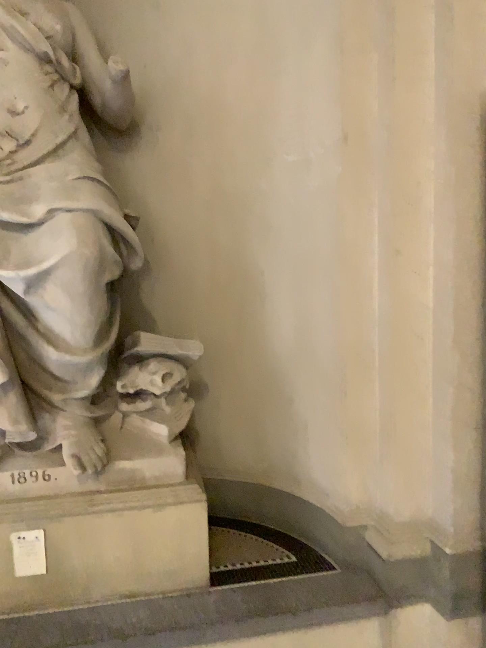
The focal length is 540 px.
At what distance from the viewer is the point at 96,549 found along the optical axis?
2490mm

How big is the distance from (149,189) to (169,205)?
0.16 metres

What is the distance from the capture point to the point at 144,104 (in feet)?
11.1

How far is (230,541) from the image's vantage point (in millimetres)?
3070

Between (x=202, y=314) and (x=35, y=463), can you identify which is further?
(x=202, y=314)

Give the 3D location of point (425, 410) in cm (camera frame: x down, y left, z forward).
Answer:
(41, -85, 254)

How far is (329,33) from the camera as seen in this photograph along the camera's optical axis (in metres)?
2.65

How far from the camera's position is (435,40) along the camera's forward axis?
242 cm

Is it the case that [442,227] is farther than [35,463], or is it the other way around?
[35,463]

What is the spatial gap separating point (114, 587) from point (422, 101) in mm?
2657

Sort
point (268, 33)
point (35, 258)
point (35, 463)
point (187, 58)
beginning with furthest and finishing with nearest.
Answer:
point (187, 58) → point (268, 33) → point (35, 463) → point (35, 258)

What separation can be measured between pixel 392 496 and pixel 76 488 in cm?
154

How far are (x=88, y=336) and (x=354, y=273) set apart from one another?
4.34ft

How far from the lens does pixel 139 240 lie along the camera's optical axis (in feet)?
11.2

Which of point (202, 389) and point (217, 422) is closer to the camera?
point (202, 389)

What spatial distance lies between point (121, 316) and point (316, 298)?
3.57ft

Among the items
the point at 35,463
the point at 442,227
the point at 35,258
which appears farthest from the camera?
the point at 35,463

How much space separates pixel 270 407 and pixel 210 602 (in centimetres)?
113

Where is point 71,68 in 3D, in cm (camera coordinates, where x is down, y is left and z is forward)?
(-134, 91, 284)

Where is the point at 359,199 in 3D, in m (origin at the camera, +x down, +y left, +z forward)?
(-0.61, -0.57, 2.68)

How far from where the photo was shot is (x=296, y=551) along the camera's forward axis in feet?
9.55

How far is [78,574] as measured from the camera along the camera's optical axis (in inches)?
97.6

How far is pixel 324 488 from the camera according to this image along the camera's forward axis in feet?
9.54
